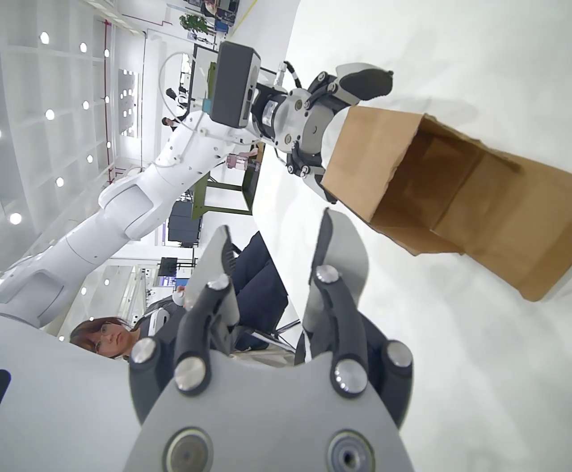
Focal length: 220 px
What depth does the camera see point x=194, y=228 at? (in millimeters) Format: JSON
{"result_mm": 5079}
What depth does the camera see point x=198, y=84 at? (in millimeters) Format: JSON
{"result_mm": 1437}
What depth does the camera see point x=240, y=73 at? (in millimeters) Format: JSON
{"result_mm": 183}
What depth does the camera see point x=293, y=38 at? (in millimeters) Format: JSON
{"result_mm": 496}
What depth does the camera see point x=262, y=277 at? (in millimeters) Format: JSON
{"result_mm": 789}
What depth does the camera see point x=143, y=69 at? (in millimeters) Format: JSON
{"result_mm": 5386}
